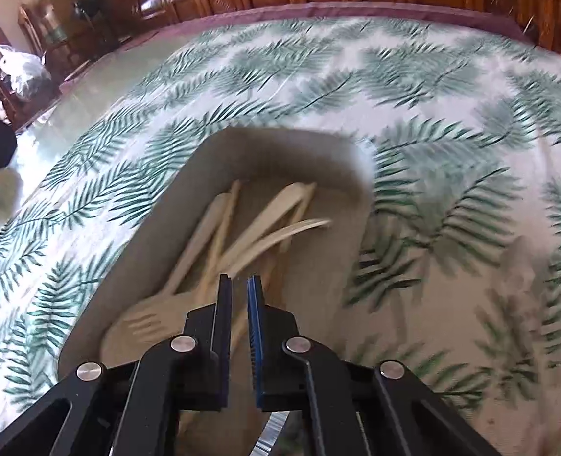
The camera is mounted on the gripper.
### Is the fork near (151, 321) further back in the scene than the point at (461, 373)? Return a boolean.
True

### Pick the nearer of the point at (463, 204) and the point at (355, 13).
The point at (463, 204)

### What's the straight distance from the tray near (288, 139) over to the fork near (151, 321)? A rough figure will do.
0.15 metres

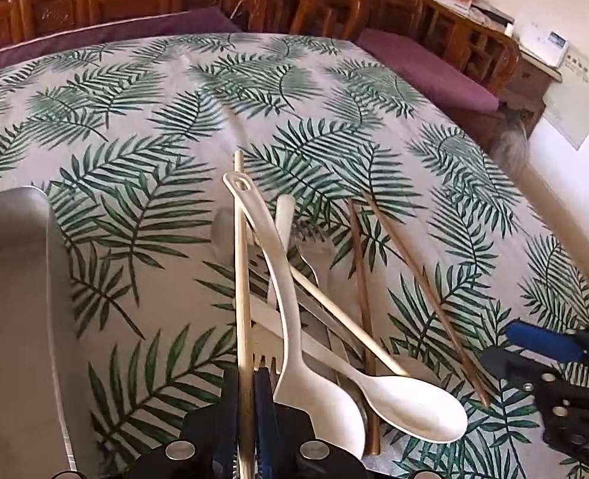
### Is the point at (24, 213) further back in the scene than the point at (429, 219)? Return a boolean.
False

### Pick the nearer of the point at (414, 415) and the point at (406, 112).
The point at (414, 415)

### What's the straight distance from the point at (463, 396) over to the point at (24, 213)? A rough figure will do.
0.32 metres

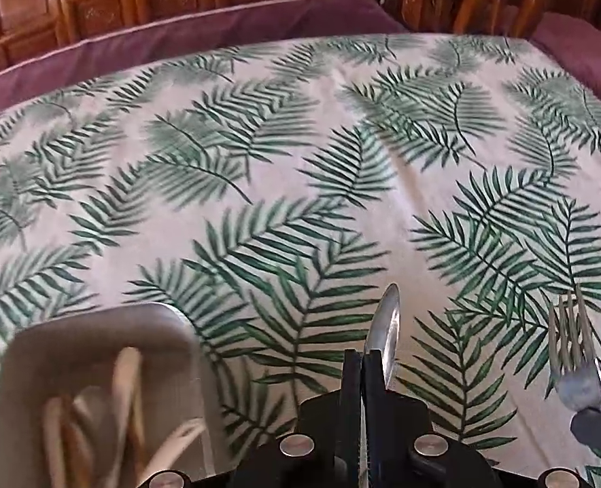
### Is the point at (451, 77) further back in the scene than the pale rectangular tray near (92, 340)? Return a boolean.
True

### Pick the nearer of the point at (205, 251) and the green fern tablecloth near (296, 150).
The point at (205, 251)

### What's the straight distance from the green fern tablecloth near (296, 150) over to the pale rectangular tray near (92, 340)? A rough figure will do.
0.23 metres

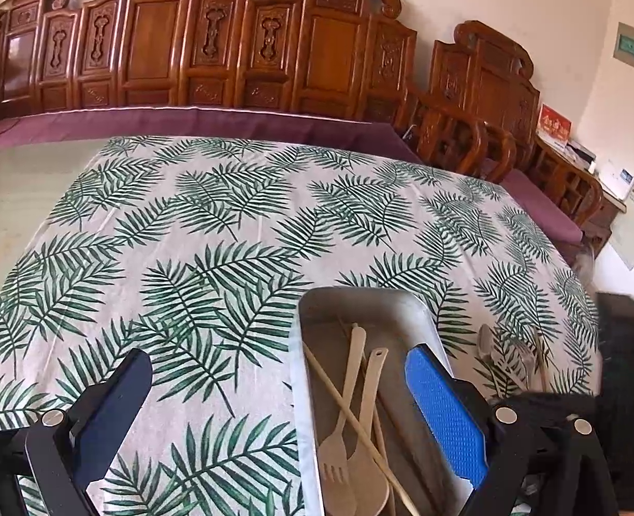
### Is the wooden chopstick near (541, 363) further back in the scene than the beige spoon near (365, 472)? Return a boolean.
True

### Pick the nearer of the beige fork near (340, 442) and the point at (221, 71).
The beige fork near (340, 442)

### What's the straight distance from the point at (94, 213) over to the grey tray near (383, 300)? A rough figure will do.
0.38 metres

